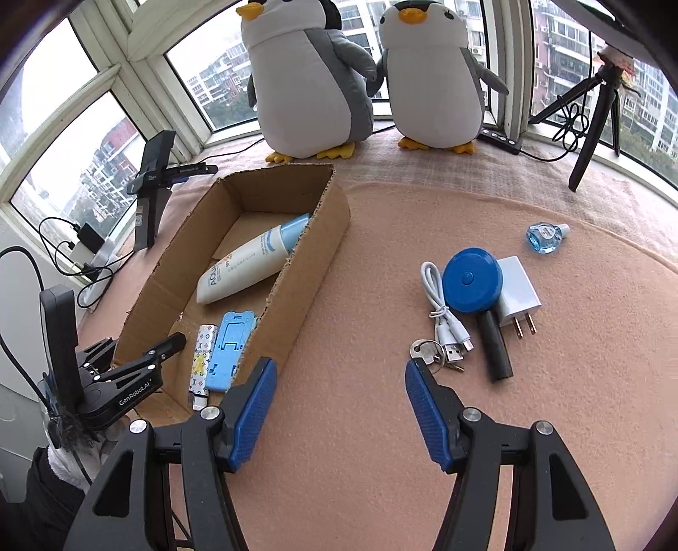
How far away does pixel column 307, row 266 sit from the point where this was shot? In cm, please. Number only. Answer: 19.4
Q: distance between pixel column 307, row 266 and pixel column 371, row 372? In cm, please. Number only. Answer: 9.2
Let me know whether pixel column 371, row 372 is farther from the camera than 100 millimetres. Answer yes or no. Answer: yes
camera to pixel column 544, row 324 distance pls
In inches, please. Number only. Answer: 6.3
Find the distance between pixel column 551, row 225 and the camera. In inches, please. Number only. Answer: 7.2
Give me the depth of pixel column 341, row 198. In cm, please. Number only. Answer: 22.5
